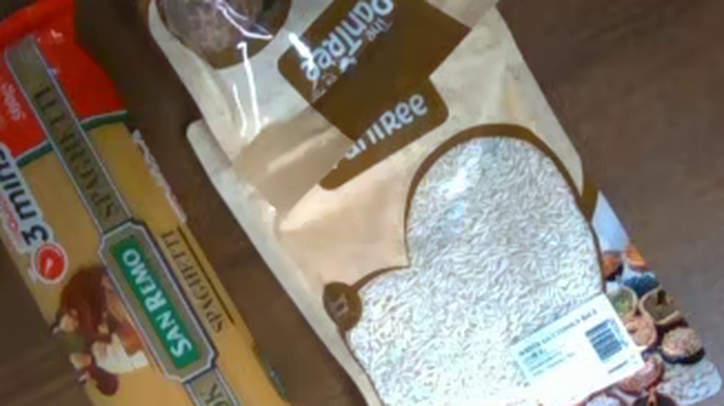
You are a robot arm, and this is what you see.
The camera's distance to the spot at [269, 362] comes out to 0.36 m.
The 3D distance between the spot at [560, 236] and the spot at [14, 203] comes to 0.26 m.
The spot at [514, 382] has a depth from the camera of 0.32 m.
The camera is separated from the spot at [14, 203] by 0.35 m.
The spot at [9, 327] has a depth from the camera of 0.39 m.
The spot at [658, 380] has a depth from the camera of 0.32 m.
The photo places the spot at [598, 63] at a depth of 0.34 m.
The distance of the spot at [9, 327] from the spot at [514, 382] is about 0.27 m.
